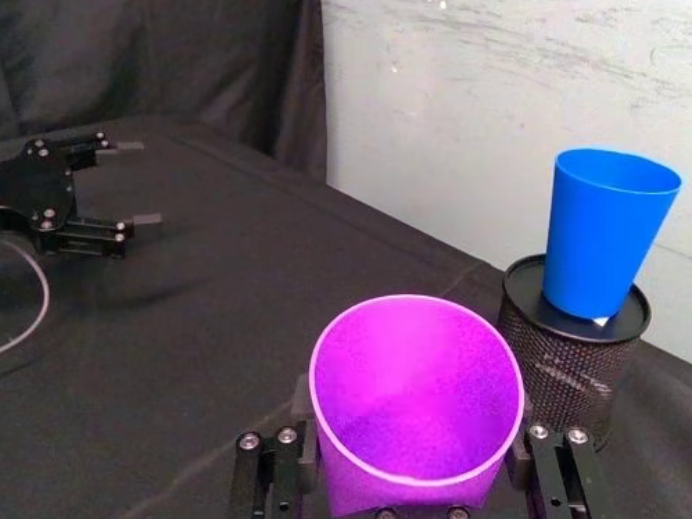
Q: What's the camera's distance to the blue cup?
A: ~26.2 cm
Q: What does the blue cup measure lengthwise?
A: ~9.4 cm
